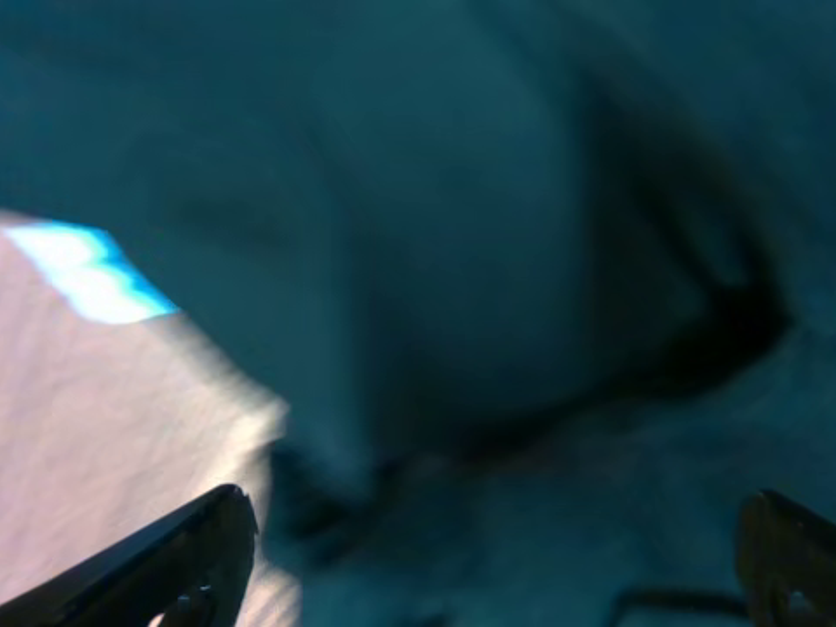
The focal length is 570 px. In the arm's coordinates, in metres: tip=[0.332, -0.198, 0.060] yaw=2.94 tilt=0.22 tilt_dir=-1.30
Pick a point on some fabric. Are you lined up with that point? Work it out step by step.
Fabric: pixel (317, 154)
Going straight down, the gripper lands at: (516, 391)
Offset right in the picture ≈ -0.051 m
Offset up in the picture ≈ 0.062 m
Picture right, in the arm's axes = (cos(yaw), sin(yaw)) = (cos(2.94), sin(2.94)) = (-0.980, 0.200)
Picture up, in the arm's axes = (-sin(yaw), cos(yaw)) = (-0.200, -0.980)
Move = offset right × picture right + offset up × picture up = -0.051 × (-0.980, 0.200) + 0.062 × (-0.200, -0.980) = (0.038, -0.071) m
Goal = tip + move = (0.332, -0.198) + (0.038, -0.071) = (0.370, -0.269) m
Length of the move = √(0.038² + (-0.071)²) = 0.081 m
Lined up (within 0.02 m)? 0.081 ≥ 0.02, so no
